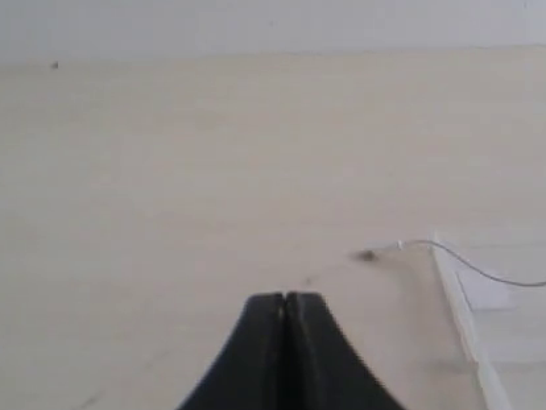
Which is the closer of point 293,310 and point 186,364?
point 293,310

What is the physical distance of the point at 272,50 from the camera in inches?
27.16

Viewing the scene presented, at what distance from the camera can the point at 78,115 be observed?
60.5cm

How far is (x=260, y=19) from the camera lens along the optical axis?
66.6 centimetres

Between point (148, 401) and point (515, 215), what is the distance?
272mm

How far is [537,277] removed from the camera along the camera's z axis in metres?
0.401

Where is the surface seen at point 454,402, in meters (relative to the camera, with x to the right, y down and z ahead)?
(0.090, 0.098, 0.332)

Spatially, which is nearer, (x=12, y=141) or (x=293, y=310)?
(x=293, y=310)

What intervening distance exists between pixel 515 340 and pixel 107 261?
0.254 meters

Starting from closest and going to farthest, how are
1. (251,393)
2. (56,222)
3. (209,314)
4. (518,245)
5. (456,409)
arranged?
(251,393) < (456,409) < (209,314) < (518,245) < (56,222)

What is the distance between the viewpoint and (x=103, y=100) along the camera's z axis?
0.628 metres

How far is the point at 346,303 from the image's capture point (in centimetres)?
39.0

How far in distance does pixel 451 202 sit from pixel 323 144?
0.124m

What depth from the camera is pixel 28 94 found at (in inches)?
25.49

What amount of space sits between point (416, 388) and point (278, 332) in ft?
0.858

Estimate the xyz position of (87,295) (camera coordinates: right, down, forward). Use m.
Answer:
(-0.114, 0.056, 0.407)

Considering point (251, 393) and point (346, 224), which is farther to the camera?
point (346, 224)

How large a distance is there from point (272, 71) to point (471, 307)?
0.363 meters

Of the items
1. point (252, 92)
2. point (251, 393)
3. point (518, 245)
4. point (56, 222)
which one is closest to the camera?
point (251, 393)

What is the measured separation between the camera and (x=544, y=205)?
1.507ft

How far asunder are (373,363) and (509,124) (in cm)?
29.3

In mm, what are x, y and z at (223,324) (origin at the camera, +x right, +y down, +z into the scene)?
(-29, 69, 381)

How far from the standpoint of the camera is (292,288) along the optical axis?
404 millimetres
